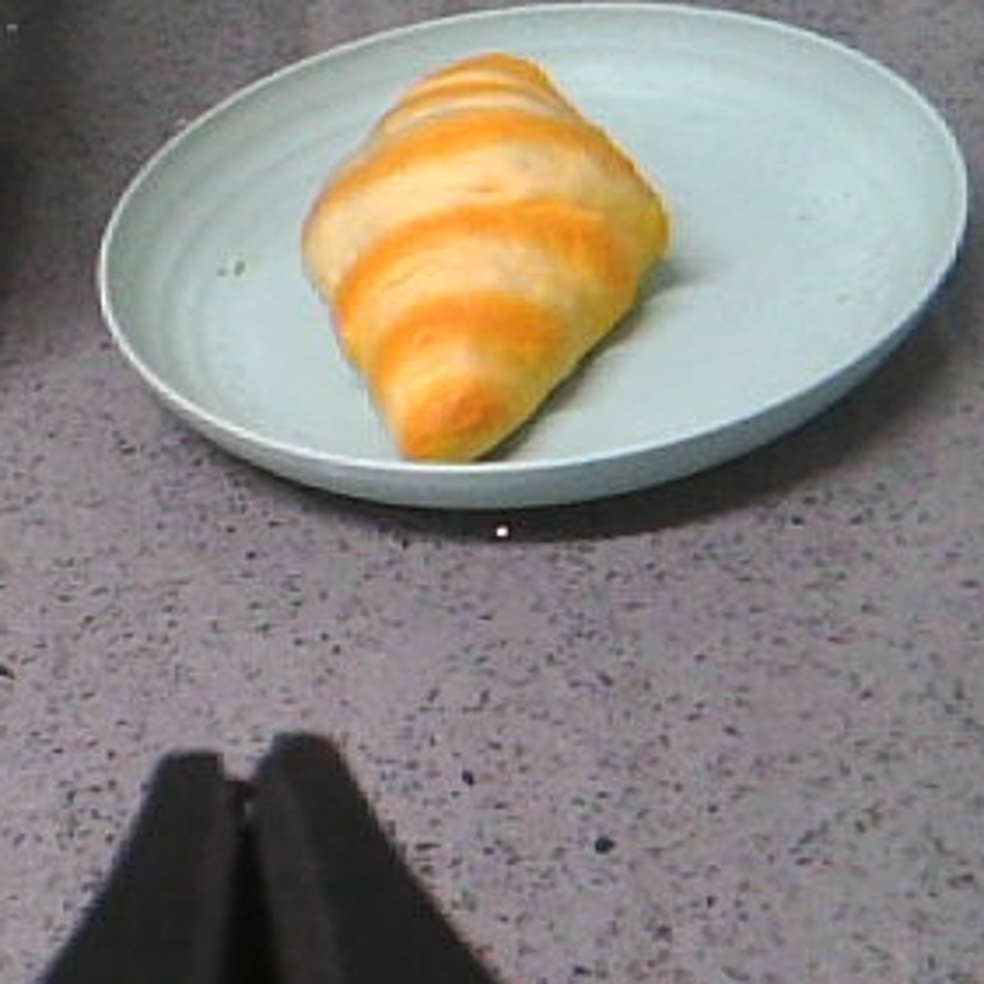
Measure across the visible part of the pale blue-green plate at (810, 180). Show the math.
Physical size: about 19.3 cm
Opposite edges: (106, 310), (964, 202)
Apparent size = sqrt((964 - 106)^2 + (310 - 202)^2) = 865 px
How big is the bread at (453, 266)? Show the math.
Physical size: about 7.6 cm
Opposite edges: (355, 365), (593, 127)
Apparent size = sqrt((593 - 355)^2 + (365 - 127)^2) = 337 px
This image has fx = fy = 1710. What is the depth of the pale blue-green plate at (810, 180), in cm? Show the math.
Distance = focal length * physical size / apparent size = 1710 * 19.3 / 865 = 38.2 cm
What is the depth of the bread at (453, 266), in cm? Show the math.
Distance = focal length * physical size / apparent size = 1710 * 7.6 / 337 = 38.6 cm
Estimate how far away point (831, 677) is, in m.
0.308
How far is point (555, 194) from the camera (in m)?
0.374
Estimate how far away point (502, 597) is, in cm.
33.9
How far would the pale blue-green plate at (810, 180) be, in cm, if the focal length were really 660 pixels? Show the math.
Distance = focal length * physical size / apparent size = 660 * 19.3 / 865 = 14.7 cm
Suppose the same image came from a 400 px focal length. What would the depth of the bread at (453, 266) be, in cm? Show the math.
Distance = focal length * physical size / apparent size = 400 * 7.6 / 337 = 9.0 cm
